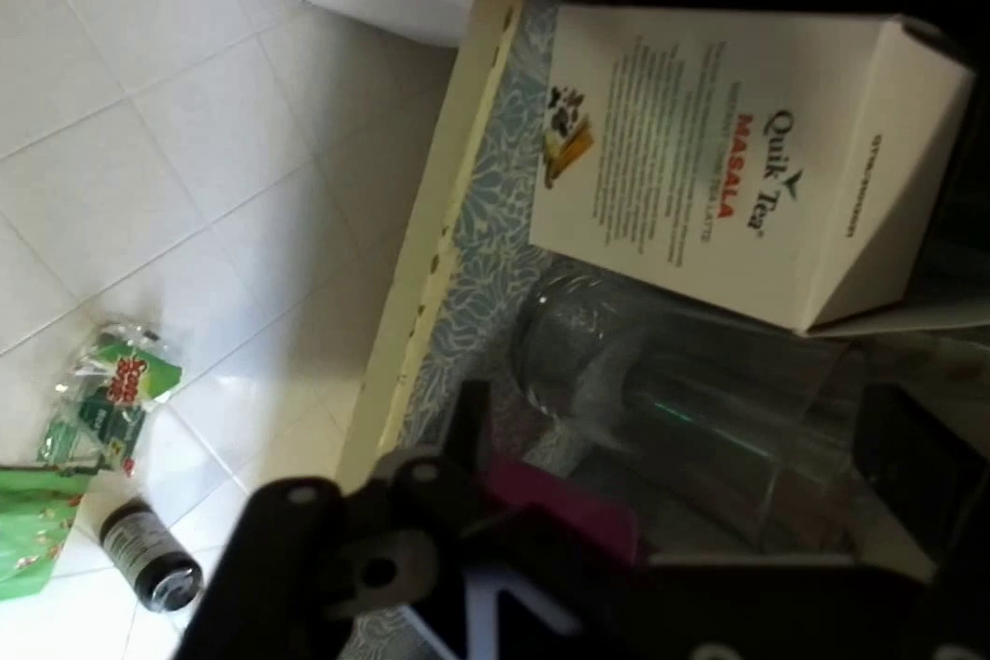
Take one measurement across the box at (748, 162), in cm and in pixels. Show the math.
Actual size ≈ 14.6 cm
Edge pixels: (544, 137), (938, 186)
Size in pixels = √((938 − 544)² + (186 − 137)²) = 397 px
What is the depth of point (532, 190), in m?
0.29
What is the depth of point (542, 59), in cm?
26.8
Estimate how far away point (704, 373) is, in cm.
28.1
